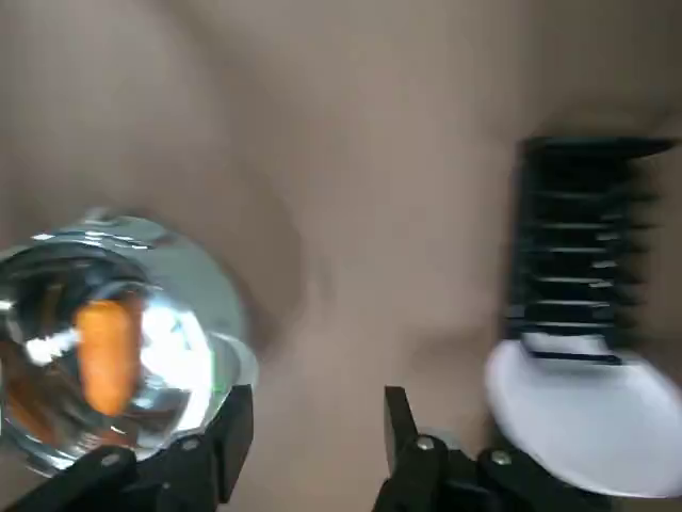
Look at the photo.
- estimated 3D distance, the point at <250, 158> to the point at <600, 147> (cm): 36
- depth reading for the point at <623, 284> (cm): 44
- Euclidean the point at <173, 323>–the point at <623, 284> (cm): 49
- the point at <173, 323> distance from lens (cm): 46
